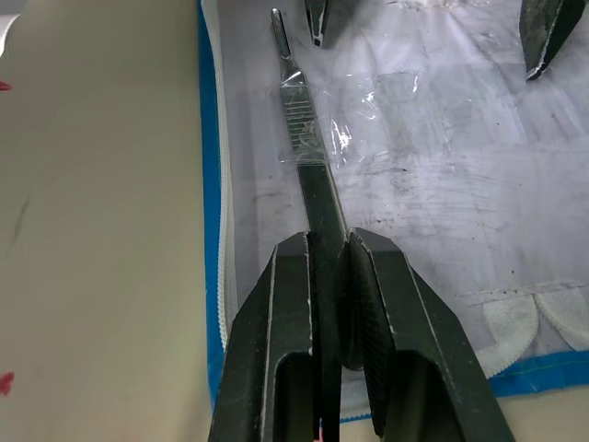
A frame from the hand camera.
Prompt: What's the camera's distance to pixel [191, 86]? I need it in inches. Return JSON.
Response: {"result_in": 5.4}

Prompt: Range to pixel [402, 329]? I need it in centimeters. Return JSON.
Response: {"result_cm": 6.1}

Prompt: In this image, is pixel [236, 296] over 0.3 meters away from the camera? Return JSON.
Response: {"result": false}

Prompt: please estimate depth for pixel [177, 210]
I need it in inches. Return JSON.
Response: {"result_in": 4.6}

